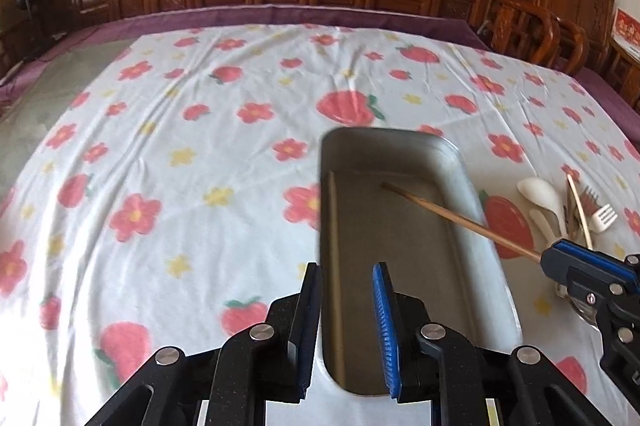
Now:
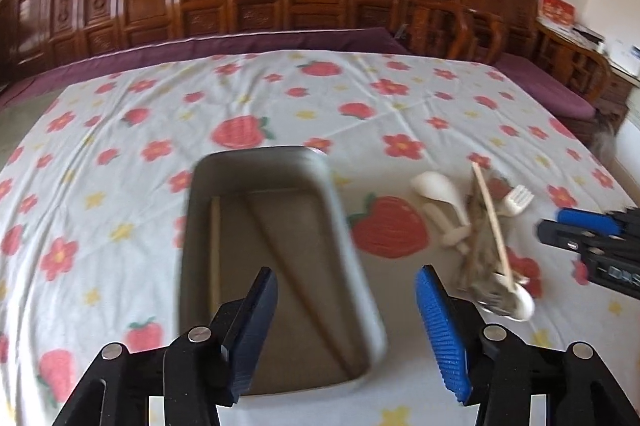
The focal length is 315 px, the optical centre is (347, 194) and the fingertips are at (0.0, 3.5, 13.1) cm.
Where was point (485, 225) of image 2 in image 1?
[580, 238]
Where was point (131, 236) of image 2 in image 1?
[230, 203]
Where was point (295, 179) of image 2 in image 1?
[418, 165]
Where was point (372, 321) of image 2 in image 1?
[504, 318]
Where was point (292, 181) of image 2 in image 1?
[415, 167]
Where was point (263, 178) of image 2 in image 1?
[385, 160]
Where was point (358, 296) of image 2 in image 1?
[485, 293]
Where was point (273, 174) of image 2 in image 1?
[396, 157]
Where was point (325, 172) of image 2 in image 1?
[454, 164]
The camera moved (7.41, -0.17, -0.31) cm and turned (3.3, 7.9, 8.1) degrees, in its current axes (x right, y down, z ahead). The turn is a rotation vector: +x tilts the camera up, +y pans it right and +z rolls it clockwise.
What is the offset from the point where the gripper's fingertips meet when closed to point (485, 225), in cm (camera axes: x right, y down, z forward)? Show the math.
Same point in image 1: (580, 238)
Lens distortion: too large to triangulate
Depth ≈ 30.6 cm
Right of the camera ≈ 14.5 cm
Down from the camera ≈ 3.2 cm
Offset = (right, down, depth) − fingertips = (14.5, 3.2, 30.6) − (0.0, 3.5, 13.1) = (14.5, -0.3, 17.5) cm
Between the fingers? no
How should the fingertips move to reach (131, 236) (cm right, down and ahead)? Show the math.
Same point in image 1: (230, 203)
Lens distortion: too large to triangulate
Depth ≈ 25.2 cm
Right of the camera ≈ -21.1 cm
Down from the camera ≈ 4.1 cm
Offset = (right, down, depth) − fingertips = (-21.1, 4.1, 25.2) − (0.0, 3.5, 13.1) = (-21.1, 0.6, 12.1) cm
Between the fingers? no
